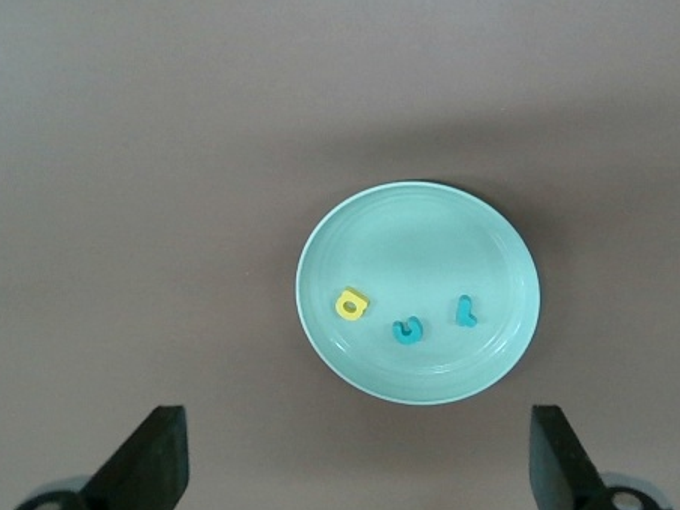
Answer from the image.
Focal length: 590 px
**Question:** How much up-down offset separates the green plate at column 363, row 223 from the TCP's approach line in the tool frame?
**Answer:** 1.3 cm up

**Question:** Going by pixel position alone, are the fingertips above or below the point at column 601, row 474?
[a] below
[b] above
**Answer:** b

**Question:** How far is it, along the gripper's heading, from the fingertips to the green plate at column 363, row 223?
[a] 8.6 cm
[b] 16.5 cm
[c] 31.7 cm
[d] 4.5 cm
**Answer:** c

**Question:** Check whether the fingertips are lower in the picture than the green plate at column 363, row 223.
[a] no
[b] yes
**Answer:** b

